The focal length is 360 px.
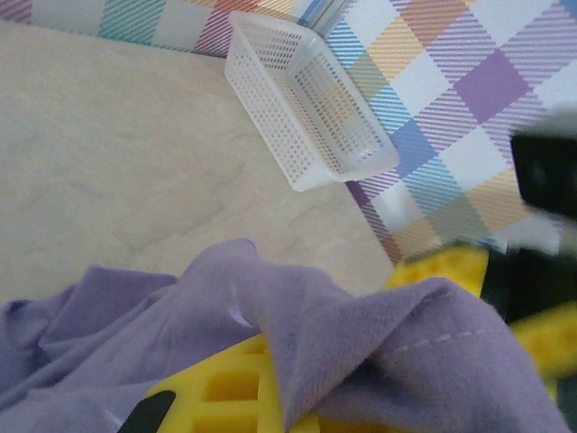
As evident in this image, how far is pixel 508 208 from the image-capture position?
0.611 meters

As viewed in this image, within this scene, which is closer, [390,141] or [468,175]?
[468,175]

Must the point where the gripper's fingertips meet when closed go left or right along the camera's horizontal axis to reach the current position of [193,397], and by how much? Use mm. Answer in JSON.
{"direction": "left", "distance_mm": 17}

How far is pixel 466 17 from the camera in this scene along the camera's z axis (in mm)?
596

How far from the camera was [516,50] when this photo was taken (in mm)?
559

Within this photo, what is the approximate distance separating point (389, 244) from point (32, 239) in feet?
2.100

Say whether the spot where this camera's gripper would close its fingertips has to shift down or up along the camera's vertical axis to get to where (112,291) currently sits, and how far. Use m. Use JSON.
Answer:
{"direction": "down", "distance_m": 0.034}

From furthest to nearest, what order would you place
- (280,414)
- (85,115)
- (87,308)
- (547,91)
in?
(547,91) → (85,115) → (87,308) → (280,414)

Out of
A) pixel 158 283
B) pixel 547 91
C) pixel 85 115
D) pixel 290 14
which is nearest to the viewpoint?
pixel 158 283

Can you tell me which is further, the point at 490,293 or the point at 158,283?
the point at 158,283

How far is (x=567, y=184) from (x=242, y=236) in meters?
0.404

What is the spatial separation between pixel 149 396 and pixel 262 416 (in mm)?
21

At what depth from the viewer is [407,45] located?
0.668m

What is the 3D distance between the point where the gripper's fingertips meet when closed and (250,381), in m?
0.023

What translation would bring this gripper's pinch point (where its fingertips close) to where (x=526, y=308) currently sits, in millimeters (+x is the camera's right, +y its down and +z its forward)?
(113, 7, 72)

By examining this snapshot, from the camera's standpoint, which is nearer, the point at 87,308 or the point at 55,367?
the point at 55,367

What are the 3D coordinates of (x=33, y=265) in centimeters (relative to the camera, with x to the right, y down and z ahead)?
(-23.8, 4.6, 33.5)

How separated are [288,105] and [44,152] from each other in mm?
325

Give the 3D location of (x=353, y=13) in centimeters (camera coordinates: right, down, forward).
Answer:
(14.5, -42.0, 72.4)

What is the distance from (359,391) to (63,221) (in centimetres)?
39.7

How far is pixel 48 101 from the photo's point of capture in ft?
1.397

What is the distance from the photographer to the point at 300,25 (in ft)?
2.477

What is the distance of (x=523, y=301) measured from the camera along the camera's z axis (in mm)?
167

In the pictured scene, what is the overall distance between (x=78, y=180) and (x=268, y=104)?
0.308m

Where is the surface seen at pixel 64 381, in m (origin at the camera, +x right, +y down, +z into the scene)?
(-0.160, 0.119, 0.256)

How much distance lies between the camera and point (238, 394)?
0.237ft

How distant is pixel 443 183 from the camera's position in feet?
2.217
